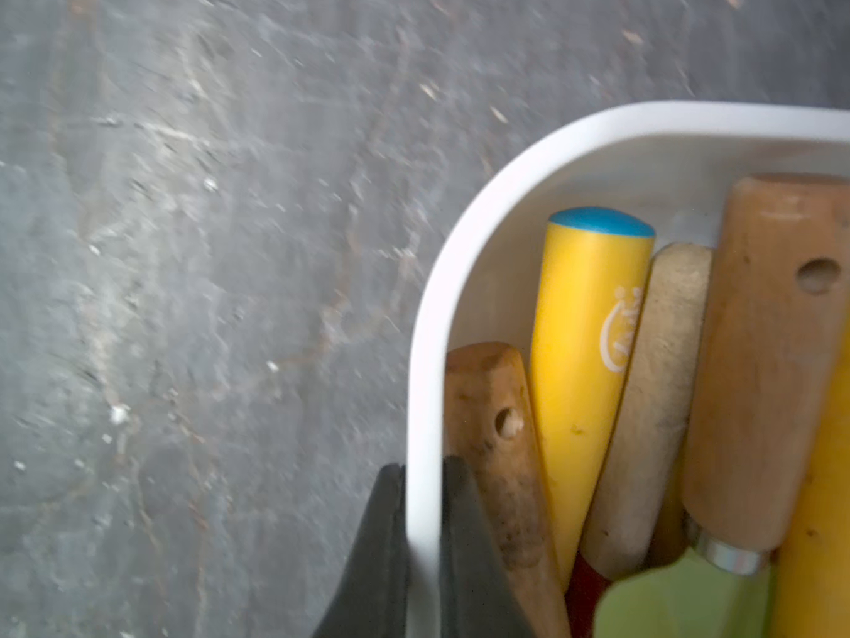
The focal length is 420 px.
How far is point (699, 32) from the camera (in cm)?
15.1
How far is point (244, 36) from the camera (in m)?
0.14
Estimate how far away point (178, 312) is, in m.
0.13
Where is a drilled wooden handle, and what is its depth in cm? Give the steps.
Location: (795, 222)
Opposite edges: (720, 540), (806, 175)
Span in pixels = √((806 - 720)² + (540 - 175)²) = 375 px
True span ≈ 8.5 cm
Depth = focal length × true span / span in pixels = 420 × 8.5 / 375 = 9.5 cm
